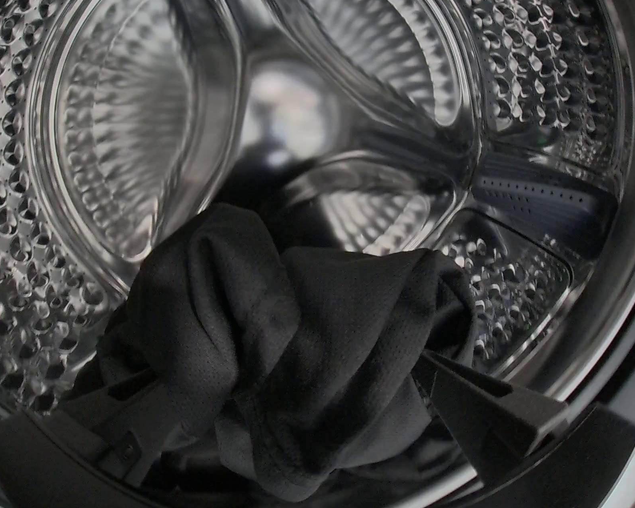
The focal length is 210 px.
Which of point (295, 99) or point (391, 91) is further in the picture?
point (391, 91)

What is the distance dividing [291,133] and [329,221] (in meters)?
0.09

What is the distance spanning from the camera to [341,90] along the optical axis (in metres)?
0.14

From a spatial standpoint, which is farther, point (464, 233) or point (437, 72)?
point (464, 233)

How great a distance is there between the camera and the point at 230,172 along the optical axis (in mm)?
138

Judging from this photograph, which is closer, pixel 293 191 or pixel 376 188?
pixel 293 191

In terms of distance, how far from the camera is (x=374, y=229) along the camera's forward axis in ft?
0.81

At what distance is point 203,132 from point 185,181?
0.04m

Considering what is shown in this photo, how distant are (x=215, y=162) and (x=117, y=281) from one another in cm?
17.7

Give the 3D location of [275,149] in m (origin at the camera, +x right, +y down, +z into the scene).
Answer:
(-0.031, -0.079, 0.143)

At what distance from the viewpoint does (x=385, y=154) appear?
0.597 feet

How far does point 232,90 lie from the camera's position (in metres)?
0.11

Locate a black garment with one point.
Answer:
(241,301)

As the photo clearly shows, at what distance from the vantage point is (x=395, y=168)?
7.78 inches

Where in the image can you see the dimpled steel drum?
(123, 123)

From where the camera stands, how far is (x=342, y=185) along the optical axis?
7.42 inches

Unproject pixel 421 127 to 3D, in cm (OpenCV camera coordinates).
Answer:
(11.2, -13.2, 18.5)

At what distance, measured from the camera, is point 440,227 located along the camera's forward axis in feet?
0.92

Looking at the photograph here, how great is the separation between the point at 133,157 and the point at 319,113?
0.15 m
